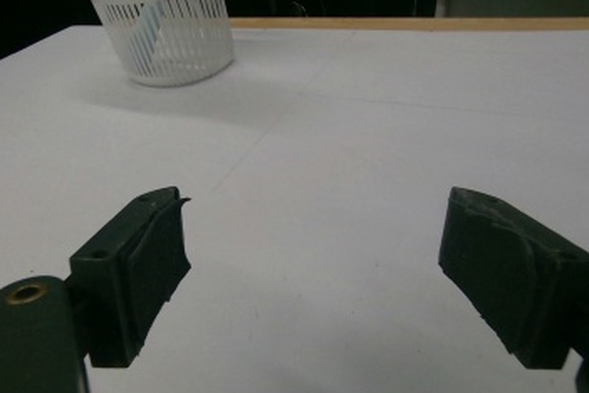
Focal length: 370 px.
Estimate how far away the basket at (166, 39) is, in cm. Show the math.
Physical span: about 11.8 cm
Edge pixels: (111, 42), (232, 42)
Span in the image = 232 - 111 = 121 px
Distance = focal length * physical span / span in the image = 370 * 11.8 / 121 = 36.1 cm
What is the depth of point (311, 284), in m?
0.17
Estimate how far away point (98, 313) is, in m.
0.07
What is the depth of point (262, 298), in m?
0.17
